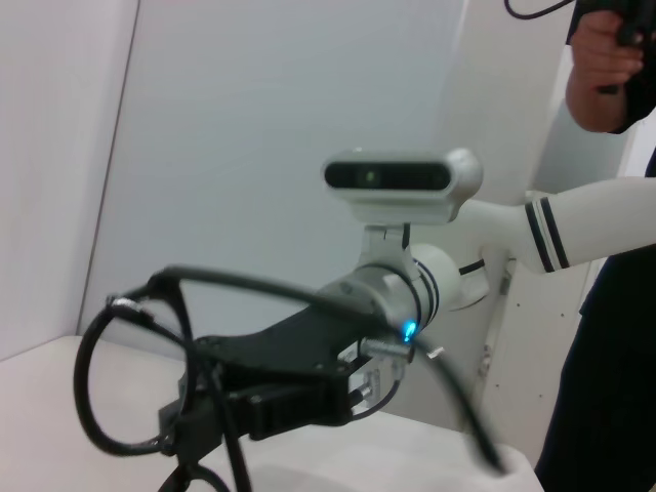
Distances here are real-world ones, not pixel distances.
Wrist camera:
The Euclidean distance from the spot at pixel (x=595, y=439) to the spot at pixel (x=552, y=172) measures one hundred twenty-three centimetres.
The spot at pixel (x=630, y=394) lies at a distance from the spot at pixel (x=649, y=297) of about sixteen centimetres.
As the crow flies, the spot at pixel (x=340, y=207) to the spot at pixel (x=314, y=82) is fifteen centimetres.
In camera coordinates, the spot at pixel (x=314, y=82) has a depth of seventy-five centimetres.
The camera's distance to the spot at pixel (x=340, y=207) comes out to seventy-six centimetres.
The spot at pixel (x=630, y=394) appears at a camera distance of ninety-six centimetres.
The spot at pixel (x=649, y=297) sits ninety-one centimetres from the camera.
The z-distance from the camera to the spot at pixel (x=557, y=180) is two hundred seven centimetres.
